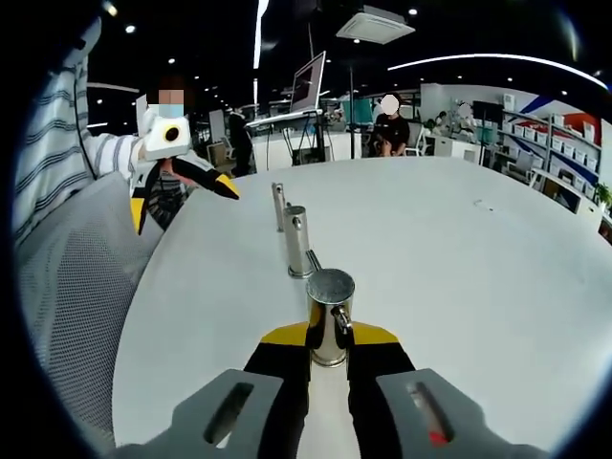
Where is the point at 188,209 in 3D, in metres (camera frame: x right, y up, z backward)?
(-0.279, 0.054, -0.372)

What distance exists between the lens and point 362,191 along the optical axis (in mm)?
376

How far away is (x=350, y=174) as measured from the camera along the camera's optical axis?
19.26 inches

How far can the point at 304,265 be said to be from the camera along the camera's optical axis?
17.9cm

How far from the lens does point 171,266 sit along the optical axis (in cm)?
20.8

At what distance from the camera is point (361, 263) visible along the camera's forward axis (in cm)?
19.9

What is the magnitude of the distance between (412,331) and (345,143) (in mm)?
1997

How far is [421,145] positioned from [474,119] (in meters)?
1.466

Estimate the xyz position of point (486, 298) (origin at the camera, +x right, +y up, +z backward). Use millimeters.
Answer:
(155, -59, -135)

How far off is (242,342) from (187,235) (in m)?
0.223

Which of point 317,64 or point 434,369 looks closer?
point 434,369

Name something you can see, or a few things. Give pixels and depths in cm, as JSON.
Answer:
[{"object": "tabletop", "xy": [478, 316], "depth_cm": 12.2}]

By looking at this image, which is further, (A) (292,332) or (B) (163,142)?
(B) (163,142)

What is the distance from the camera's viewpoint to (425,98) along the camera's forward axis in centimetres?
416.1

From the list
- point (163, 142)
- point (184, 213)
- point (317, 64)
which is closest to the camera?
point (163, 142)

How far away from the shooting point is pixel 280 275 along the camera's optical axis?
0.625 feet

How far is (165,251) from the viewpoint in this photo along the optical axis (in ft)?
0.786

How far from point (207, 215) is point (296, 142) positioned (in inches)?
67.40
